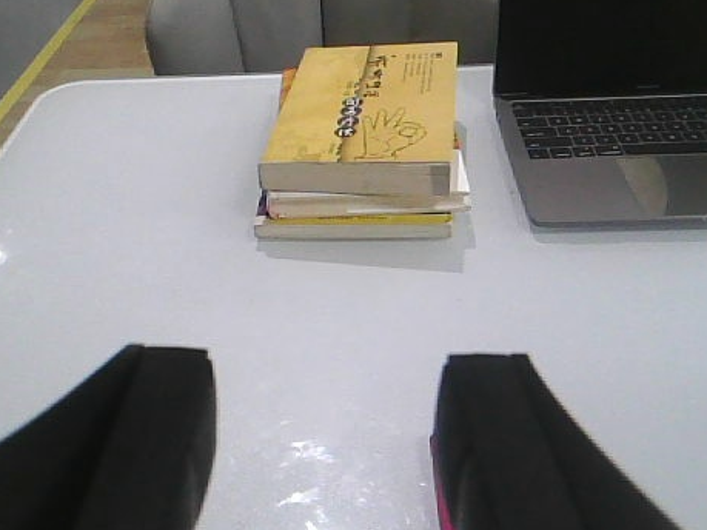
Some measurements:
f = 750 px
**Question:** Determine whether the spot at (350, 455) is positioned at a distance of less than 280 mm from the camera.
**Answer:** No.

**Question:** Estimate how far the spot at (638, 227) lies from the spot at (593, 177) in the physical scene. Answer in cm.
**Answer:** 6.3 cm.

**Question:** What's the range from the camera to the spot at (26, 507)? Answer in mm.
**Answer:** 73 mm.

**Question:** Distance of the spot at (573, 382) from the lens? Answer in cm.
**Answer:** 47.1 cm.

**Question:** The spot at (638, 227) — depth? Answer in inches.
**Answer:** 23.0 in.

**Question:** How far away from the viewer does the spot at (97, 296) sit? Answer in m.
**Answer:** 0.545 m.

